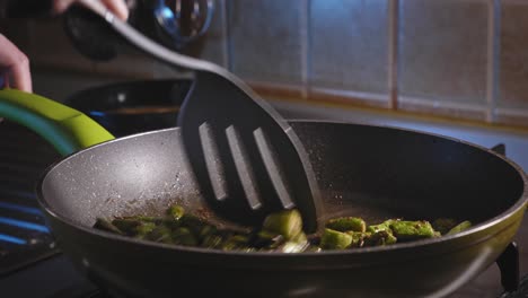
Tell me the distance from the camera to the frying pan at column 132, row 104. -> 1.54 m
